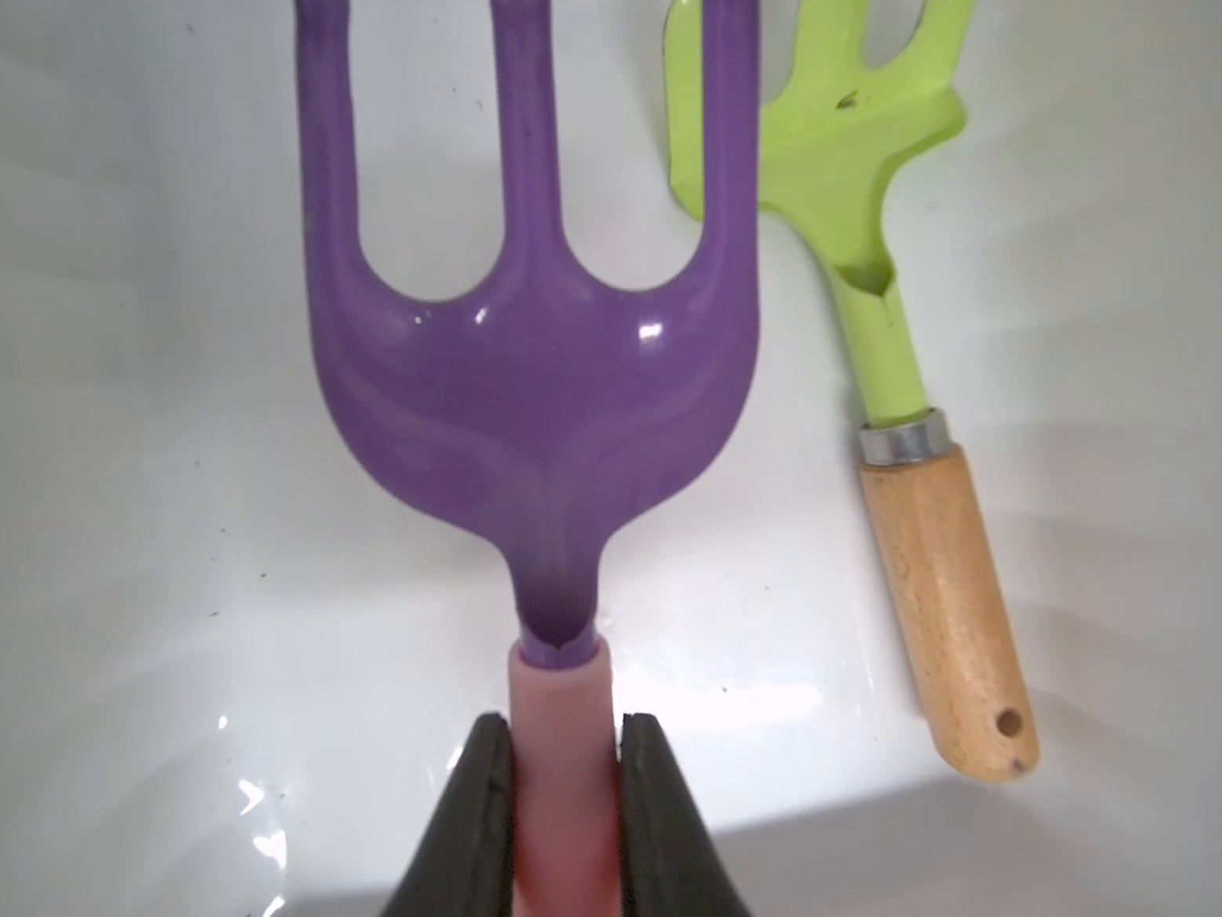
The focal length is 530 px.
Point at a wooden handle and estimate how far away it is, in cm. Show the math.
Pixel: (925, 512)
Opposite edges: (912, 464), (994, 781)
Apparent size = √((994 − 912)² + (781 − 464)²) = 327 px
Real size ≈ 7.7 cm
Depth = focal length × real size ÷ apparent size = 530 × 7.7 ÷ 327 = 12.5 cm
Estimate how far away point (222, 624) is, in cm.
13.7
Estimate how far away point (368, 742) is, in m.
0.142
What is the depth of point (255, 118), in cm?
12.7
